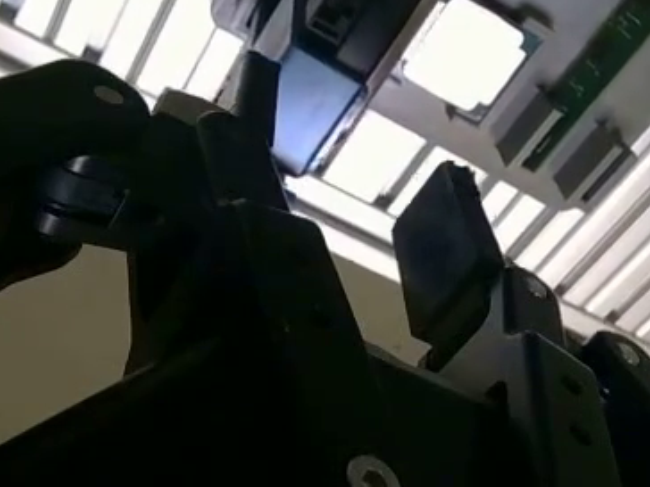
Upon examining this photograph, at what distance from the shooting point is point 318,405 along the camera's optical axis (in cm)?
7.2

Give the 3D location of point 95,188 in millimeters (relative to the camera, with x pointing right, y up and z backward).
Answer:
(-32, 8, -97)

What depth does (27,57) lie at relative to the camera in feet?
1.05

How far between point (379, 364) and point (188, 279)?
2.9 cm

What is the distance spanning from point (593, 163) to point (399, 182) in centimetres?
9.3

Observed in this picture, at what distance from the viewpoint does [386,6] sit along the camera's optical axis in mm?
148

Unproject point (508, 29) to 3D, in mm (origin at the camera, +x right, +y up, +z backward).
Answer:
(76, 89, -287)

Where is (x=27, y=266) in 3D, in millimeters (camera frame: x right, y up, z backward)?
(-39, -3, -94)

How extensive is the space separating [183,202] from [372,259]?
0.29 metres

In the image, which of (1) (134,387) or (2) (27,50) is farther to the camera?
(2) (27,50)

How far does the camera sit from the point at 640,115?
12.75 inches

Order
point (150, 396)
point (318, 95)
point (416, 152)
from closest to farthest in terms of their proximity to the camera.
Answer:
point (150, 396)
point (318, 95)
point (416, 152)

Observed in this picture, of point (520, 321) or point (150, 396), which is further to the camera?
point (520, 321)

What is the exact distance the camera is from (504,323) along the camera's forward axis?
111 millimetres

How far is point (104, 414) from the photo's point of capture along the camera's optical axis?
0.07 meters

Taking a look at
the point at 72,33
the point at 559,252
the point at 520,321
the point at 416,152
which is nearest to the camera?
the point at 520,321

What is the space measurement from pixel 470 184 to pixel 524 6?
0.583 feet

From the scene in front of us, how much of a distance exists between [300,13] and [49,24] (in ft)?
0.65

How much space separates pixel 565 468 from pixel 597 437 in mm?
11

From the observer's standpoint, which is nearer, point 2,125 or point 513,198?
point 2,125

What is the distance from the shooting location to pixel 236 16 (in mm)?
297

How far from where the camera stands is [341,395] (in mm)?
74

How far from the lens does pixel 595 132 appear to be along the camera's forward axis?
0.32m
